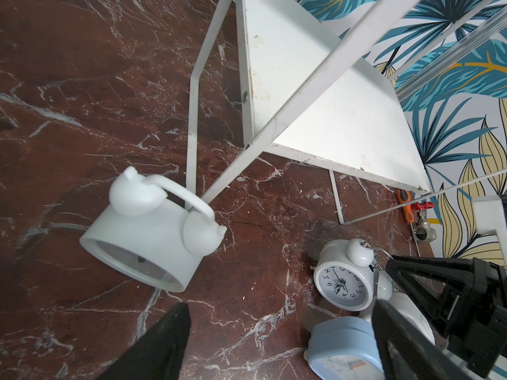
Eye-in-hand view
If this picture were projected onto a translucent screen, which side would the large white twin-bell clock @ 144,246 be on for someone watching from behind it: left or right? right
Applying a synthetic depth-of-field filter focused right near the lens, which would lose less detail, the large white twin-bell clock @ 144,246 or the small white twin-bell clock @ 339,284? the large white twin-bell clock
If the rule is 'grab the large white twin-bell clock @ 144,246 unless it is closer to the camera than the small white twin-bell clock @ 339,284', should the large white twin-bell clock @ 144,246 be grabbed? no
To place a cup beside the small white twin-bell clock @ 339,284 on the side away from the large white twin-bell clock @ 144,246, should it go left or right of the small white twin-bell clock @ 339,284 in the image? right
